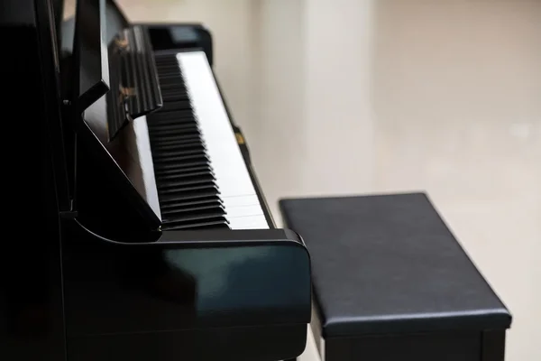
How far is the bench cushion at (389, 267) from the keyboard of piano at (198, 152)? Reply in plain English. My estimate is 1.5 feet.
